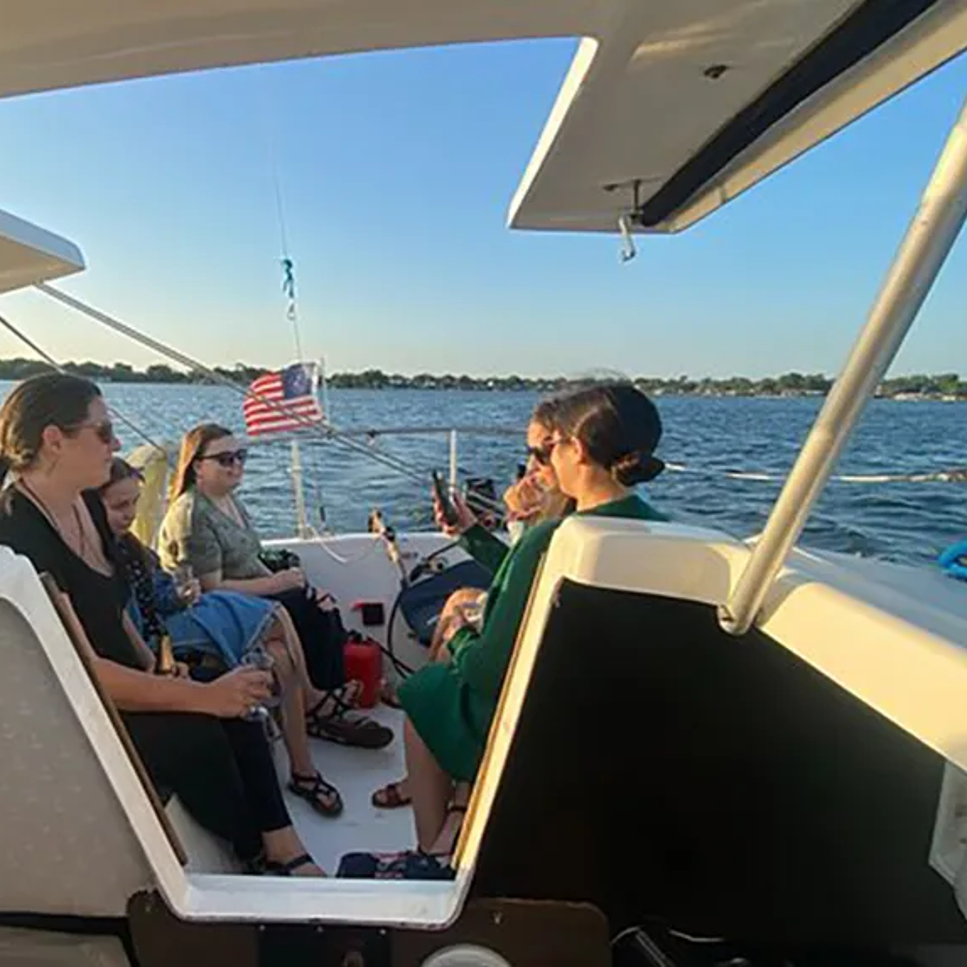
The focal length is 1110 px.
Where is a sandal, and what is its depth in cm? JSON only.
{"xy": [395, 866], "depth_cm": 211.2}
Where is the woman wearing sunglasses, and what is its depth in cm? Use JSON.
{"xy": [95, 599], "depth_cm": 224.8}
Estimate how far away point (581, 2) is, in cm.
144.2
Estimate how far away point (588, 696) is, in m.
1.543
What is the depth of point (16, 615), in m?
1.527
